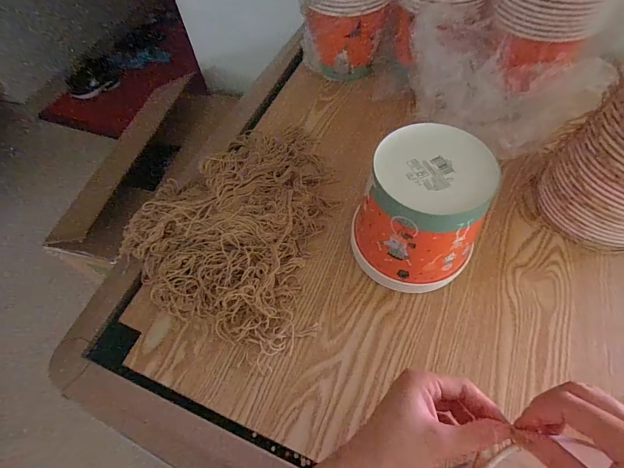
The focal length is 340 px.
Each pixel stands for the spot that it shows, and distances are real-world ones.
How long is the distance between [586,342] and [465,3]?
19.90 inches

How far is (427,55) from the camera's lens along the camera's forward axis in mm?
547

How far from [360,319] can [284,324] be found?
0.315 ft

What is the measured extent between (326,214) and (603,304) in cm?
37.4

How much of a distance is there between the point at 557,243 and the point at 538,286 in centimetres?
7.8

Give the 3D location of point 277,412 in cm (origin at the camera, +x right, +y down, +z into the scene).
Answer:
(-3.9, 20.2, 38.6)

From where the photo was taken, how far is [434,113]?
571 mm

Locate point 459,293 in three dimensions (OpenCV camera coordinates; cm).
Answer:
(19.2, 7.8, 44.6)

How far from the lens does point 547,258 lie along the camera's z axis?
466 millimetres

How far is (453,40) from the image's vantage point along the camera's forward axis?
535mm

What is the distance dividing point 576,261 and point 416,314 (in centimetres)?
23.5

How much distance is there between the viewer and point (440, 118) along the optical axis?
56.7 centimetres

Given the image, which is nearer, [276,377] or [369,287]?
[276,377]

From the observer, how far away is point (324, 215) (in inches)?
20.12

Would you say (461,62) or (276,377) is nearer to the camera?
(276,377)

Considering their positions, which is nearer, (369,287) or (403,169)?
(403,169)

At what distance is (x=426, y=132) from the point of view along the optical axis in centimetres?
38.8

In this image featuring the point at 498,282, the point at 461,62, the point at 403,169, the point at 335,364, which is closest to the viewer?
the point at 403,169

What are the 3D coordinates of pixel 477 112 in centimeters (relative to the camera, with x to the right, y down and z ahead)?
(26.9, -19.7, 55.5)

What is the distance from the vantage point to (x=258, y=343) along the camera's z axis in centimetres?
41.7

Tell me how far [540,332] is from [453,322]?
0.103 meters

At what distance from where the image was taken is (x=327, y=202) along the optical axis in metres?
0.525

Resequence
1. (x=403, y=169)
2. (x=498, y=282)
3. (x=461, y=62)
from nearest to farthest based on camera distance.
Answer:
(x=403, y=169) → (x=498, y=282) → (x=461, y=62)
